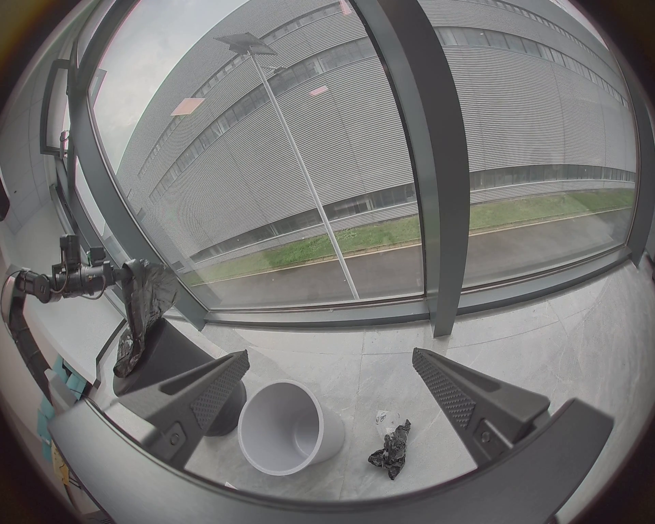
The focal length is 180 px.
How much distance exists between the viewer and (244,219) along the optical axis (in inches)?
24.45

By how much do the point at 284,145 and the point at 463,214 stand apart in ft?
1.56

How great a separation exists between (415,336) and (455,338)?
144 mm

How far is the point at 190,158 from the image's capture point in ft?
1.62

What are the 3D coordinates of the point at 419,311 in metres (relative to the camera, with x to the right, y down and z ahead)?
(0.347, 0.182, 0.609)

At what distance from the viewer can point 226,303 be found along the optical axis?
1044 millimetres

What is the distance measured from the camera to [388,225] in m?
0.52

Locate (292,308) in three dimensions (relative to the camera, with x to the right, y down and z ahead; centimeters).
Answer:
(-17.3, 23.2, 87.7)

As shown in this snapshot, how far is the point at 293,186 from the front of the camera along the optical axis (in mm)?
509

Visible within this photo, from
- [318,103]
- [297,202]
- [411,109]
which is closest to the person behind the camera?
[411,109]

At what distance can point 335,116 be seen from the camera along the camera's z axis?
0.37m

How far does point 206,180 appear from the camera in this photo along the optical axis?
544 millimetres

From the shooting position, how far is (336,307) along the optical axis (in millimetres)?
787

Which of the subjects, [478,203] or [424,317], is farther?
[424,317]

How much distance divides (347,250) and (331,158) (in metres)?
0.30

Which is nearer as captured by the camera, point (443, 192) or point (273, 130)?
point (443, 192)

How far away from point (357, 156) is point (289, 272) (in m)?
0.51

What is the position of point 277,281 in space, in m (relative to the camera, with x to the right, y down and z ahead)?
(-0.227, 0.084, 0.794)

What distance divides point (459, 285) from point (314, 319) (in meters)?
0.59

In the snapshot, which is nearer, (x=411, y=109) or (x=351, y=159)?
(x=411, y=109)

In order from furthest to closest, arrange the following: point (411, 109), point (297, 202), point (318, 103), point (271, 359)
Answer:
point (271, 359) → point (297, 202) → point (318, 103) → point (411, 109)

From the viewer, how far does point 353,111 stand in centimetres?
35.0

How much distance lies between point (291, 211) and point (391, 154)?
344 mm
